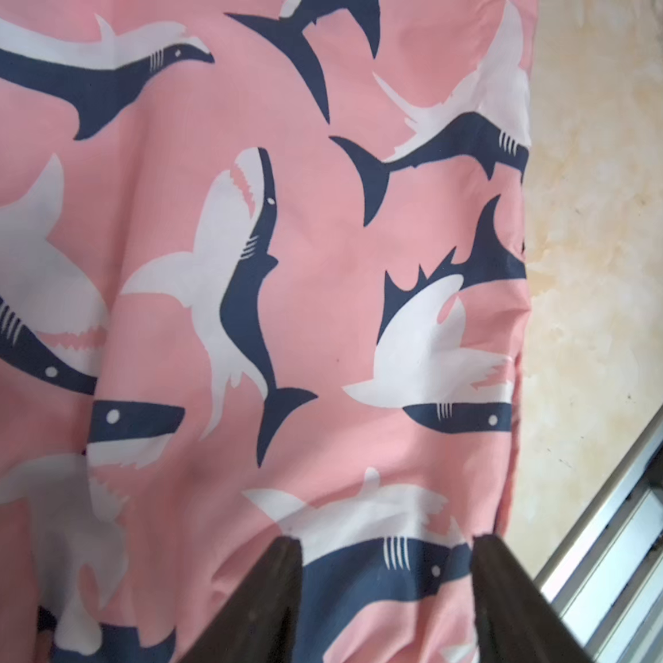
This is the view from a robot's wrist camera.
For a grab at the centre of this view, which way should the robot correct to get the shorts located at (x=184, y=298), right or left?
Left.
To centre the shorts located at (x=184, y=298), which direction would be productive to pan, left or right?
Left.
